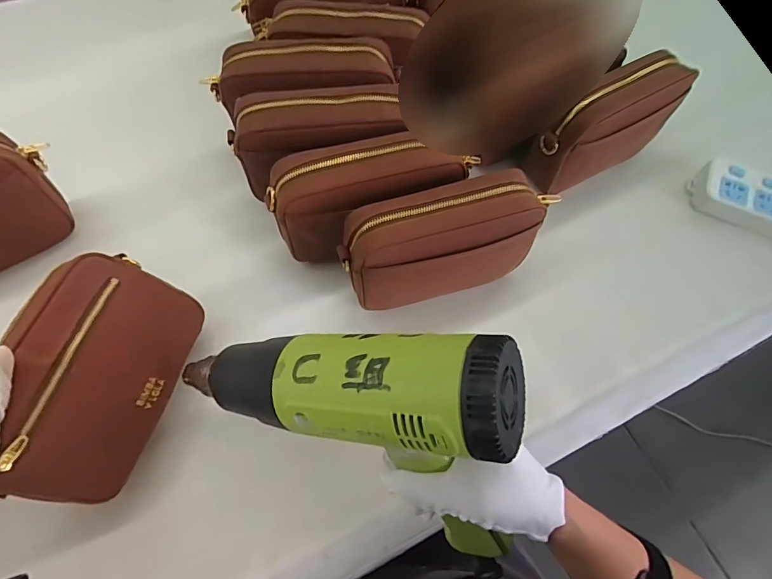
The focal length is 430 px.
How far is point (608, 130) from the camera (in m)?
0.47
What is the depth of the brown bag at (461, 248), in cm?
41.9
